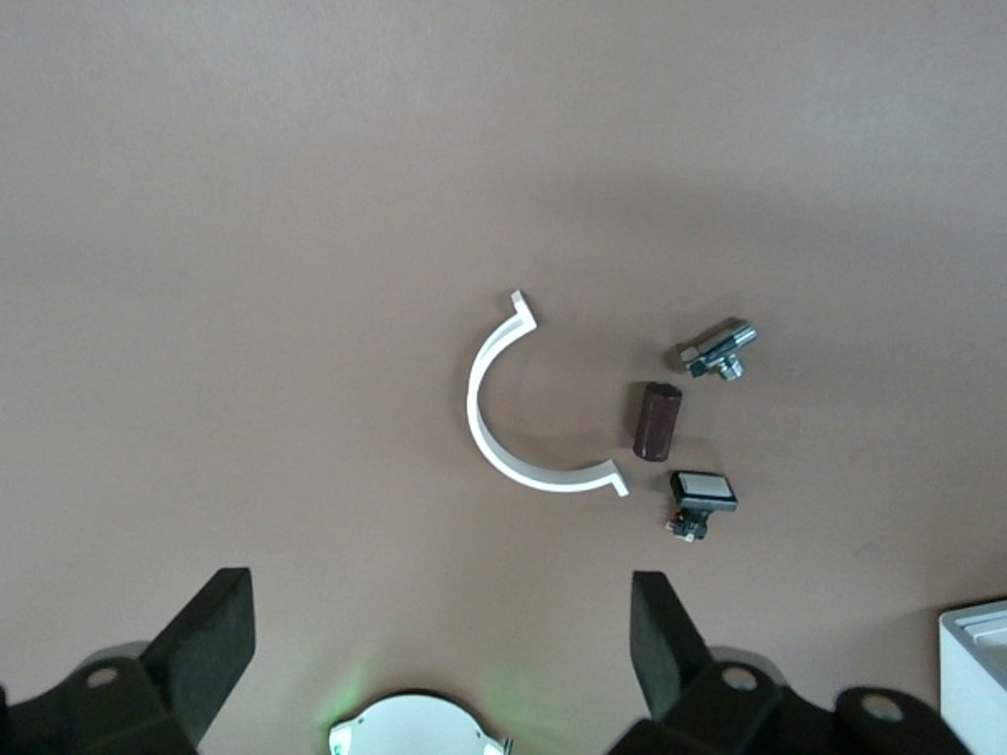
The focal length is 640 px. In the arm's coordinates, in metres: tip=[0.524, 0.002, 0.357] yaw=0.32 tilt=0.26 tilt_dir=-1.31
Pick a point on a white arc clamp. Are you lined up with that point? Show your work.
White arc clamp: pixel (502, 457)
Going straight down, the gripper lands at: (475, 285)
Gap right in the picture ≈ 0.020 m
Gap up in the picture ≈ -0.147 m
Picture right, in the arm's axes = (cos(yaw), sin(yaw)) = (cos(0.32), sin(0.32)) = (0.949, 0.315)
Picture up, in the arm's axes = (-sin(yaw), cos(yaw)) = (-0.315, 0.949)
Move = gap right × picture right + gap up × picture up = 0.020 × (0.949, 0.315) + (-0.147) × (-0.315, 0.949) = (0.065, -0.133) m
Goal = tip + move = (0.524, 0.002) + (0.065, -0.133) = (0.589, -0.131) m
Distance to move = √(0.065² + (-0.133)²) = 0.148 m
Lined up (within 0.02 m)? 0.148 ≥ 0.02, so no
